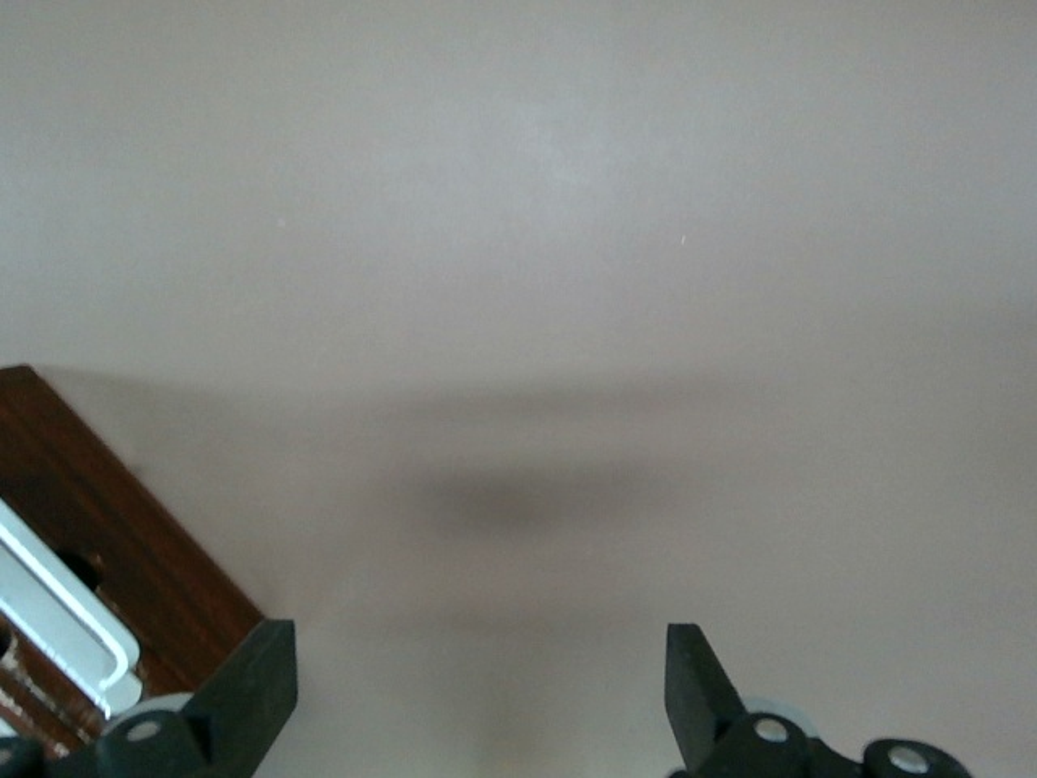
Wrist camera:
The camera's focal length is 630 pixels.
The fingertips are 37.5 cm off the work surface.
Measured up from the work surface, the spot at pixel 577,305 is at 0.0 cm.
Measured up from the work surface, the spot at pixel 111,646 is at 16.5 cm.
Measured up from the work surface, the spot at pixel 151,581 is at 7.1 cm.
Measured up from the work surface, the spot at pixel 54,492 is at 7.8 cm.
